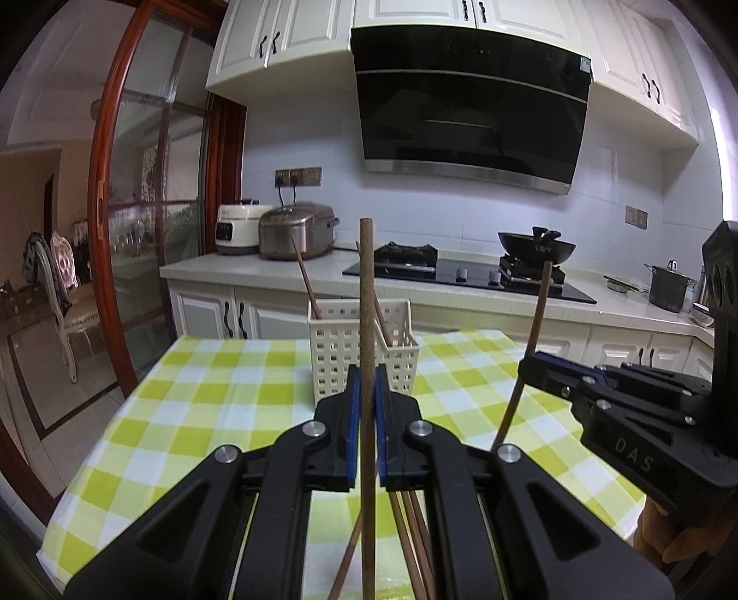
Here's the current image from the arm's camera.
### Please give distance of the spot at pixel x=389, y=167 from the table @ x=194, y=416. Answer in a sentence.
The vector from the spot at pixel x=389, y=167 to the table @ x=194, y=416 has a length of 111.7 cm.

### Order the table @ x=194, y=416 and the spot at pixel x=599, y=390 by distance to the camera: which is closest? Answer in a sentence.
When the table @ x=194, y=416 and the spot at pixel x=599, y=390 are compared by distance to the camera, the closer is the spot at pixel x=599, y=390.

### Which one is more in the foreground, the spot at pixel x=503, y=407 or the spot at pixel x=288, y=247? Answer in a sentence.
The nearer to the camera, of the spot at pixel x=503, y=407 and the spot at pixel x=288, y=247, is the spot at pixel x=503, y=407.

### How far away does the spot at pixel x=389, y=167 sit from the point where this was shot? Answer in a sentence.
The spot at pixel x=389, y=167 appears at a camera distance of 110.2 cm.

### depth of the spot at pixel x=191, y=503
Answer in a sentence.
In camera coordinates, the spot at pixel x=191, y=503 has a depth of 4.8 cm.

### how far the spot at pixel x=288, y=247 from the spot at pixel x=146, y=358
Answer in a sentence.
As the crow flies, the spot at pixel x=288, y=247 to the spot at pixel x=146, y=358 is 87.8 cm.

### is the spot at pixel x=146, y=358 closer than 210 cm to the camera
yes

